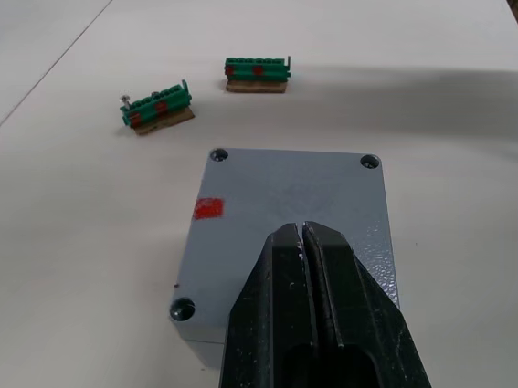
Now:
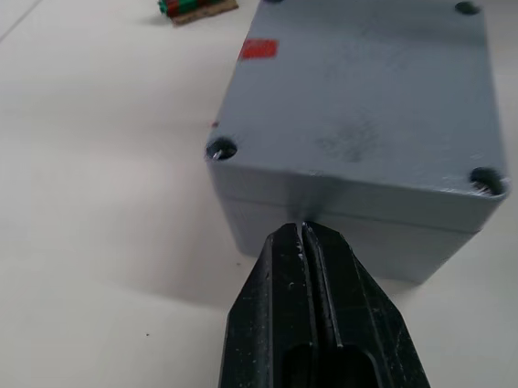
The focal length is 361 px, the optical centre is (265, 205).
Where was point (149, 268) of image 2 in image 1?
[128, 387]
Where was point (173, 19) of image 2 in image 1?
[136, 130]
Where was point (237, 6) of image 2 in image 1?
[193, 116]
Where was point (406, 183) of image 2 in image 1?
hidden
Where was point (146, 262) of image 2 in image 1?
[125, 380]
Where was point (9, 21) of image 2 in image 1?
out of view
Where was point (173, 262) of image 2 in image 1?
[150, 378]
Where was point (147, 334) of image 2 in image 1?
out of view
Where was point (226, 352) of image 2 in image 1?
on the gripper
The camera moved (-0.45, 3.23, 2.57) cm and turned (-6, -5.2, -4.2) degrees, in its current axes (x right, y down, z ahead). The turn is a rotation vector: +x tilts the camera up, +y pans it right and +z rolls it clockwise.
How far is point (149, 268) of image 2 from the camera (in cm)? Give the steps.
Match in image 1: (128, 387)
Lens distortion: small
Corrected for the turn = (128, 387) rotated by (6, 5.2, 4.2) degrees = (159, 329)
Disparity in y = 329 − 268 = 61 px
Pixels from centre = 329 − 205 = 124 px
Depth = (focal length × move down − pixels from centre × move ahead) ÷ disparity = (361 × 3.23 − 124 × 2.57) ÷ 61 = (1166.03 − 318.68) ÷ 61 = 847.35 ÷ 61 = 13.9 cm
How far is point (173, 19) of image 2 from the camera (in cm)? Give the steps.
Match in image 1: (136, 130)
Lens distortion: small
Corrected for the turn = (136, 130) rotated by (6, 5.2, 4.2) degrees = (176, 84)
Disparity in y = 84 − 19 = 65 px
Pixels from centre = 84 − 205 = -121 px
Depth = (focal length × move down − pixels from centre × move ahead) ÷ disparity = (361 × 3.23 − (-121) × 2.57) ÷ 65 = (1166.03 − (-310.97)) ÷ 65 = 1477 ÷ 65 = 22.7 cm
